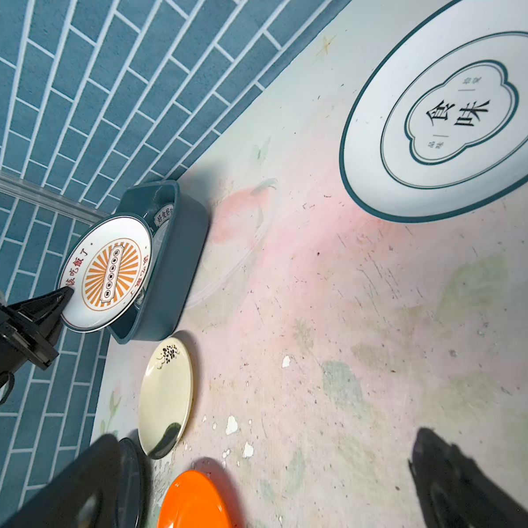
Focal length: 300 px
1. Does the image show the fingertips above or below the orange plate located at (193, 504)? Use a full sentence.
In the image, the fingertips are above the orange plate located at (193, 504).
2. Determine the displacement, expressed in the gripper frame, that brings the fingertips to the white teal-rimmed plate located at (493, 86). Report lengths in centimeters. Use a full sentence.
From the current fingertip position, the white teal-rimmed plate located at (493, 86) is reached by moving 17.7 centimeters to the right, 10.6 centimeters up and 19.5 centimeters forward.
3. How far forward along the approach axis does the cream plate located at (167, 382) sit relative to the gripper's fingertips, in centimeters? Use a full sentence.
In the gripper's forward direction, the gap from the tips to the cream plate located at (167, 382) measures 27.8 centimeters.
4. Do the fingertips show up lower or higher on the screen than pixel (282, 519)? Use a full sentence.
The fingertips are higher in the photo.
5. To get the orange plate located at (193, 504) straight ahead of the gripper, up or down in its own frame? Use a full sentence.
To aim directly at the orange plate located at (193, 504), the end effector must shift, in its own frame, down.
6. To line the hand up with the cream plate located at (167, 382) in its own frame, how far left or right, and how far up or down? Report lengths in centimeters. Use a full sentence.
To line the gripper up with the cream plate located at (167, 382) in its own frame, it should move 13.8 centimeters to the left and 25.3 centimeters down.
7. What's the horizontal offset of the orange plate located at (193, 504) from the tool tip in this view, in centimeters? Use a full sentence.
In the left-right direction, the orange plate located at (193, 504) is displaced from the claw by 7.2 centimeters to the left.
